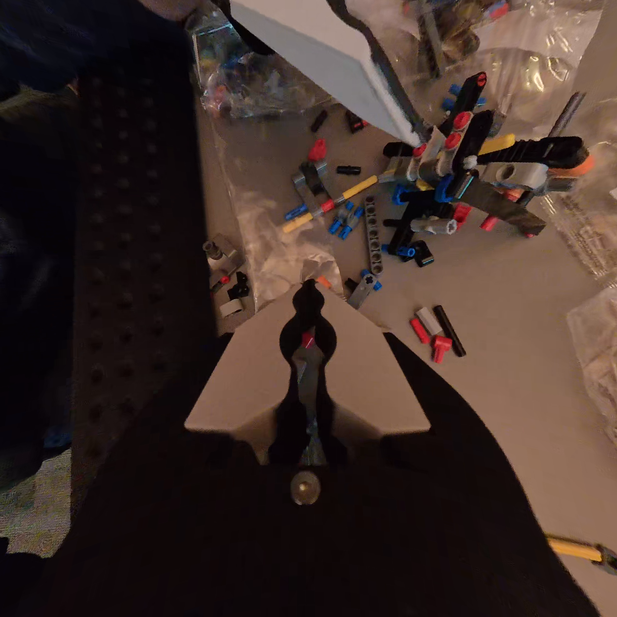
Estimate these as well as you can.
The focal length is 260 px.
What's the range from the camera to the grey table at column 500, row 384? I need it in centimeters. 14.3
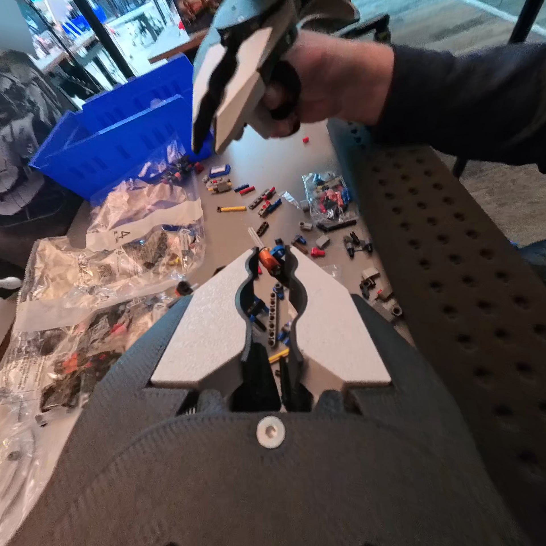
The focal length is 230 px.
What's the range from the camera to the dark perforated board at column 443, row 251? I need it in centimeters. 19.6
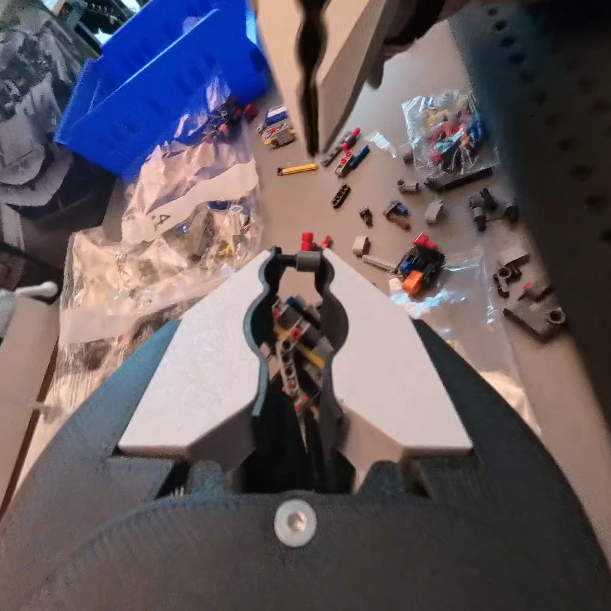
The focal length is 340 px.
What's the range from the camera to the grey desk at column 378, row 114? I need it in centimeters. 30.6
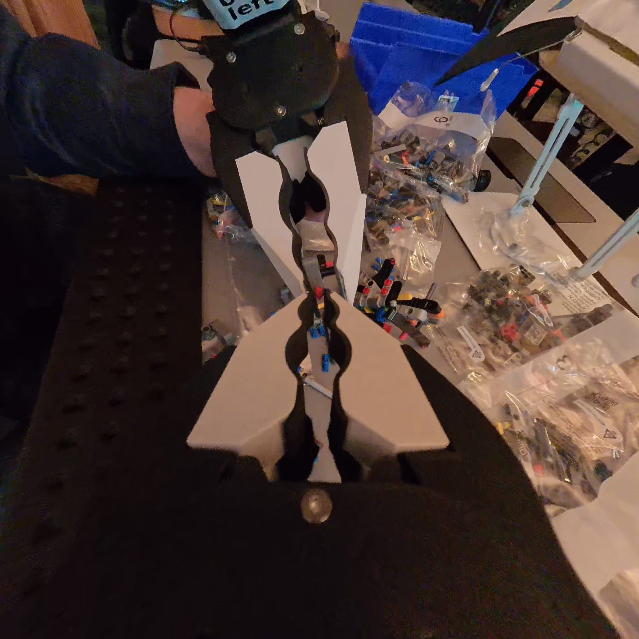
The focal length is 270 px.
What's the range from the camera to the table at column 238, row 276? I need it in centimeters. 26.7
